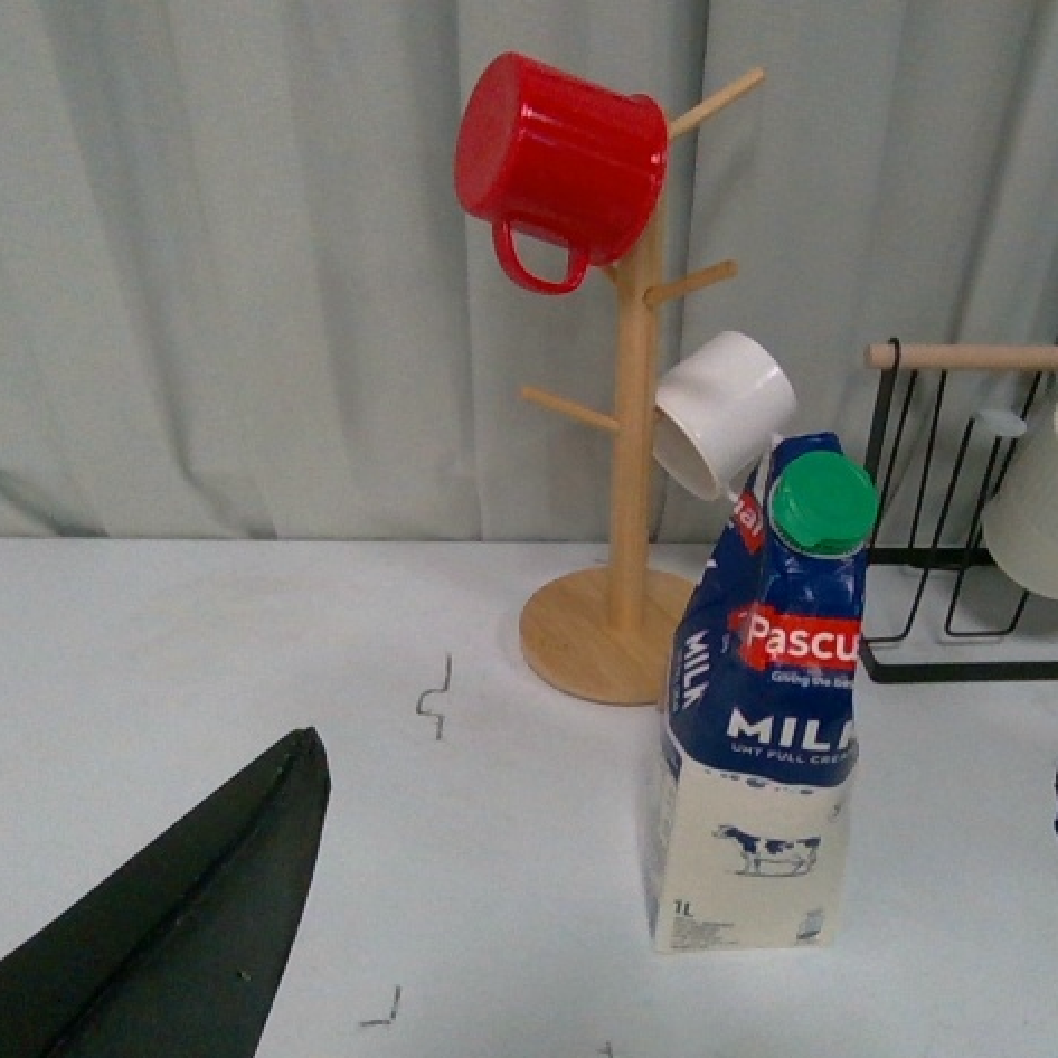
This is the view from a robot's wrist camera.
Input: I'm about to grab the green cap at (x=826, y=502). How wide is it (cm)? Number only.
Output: 3.0
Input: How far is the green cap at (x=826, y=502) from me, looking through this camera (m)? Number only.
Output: 0.264
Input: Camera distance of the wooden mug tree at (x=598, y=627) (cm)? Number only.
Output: 52.6
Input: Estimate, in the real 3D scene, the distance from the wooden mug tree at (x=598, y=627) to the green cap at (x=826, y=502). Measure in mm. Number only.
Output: 276
